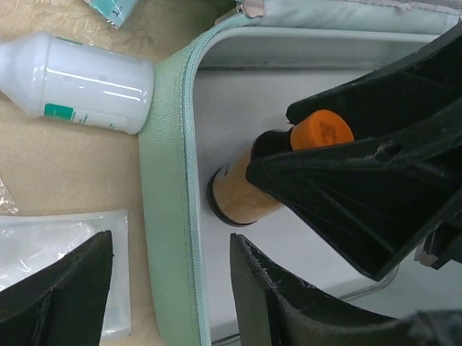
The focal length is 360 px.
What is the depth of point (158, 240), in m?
0.221
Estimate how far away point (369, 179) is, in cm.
14.3
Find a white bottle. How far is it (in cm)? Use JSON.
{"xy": [54, 77], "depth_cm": 17.8}
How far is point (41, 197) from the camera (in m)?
0.222
